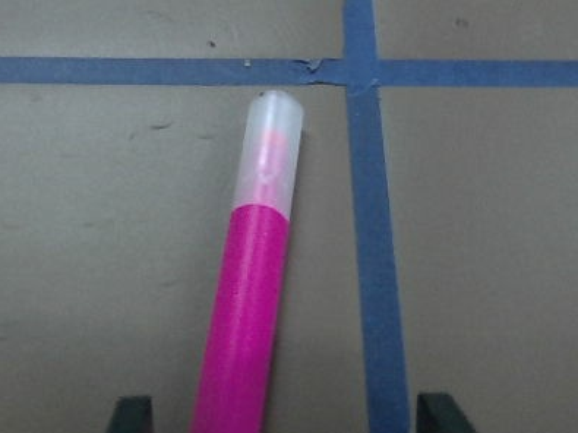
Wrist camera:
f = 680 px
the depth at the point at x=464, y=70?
about 21.0 cm
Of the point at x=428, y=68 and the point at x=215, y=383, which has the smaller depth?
the point at x=215, y=383
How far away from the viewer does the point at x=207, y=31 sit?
about 21.2 cm
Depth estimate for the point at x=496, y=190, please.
about 19.3 cm
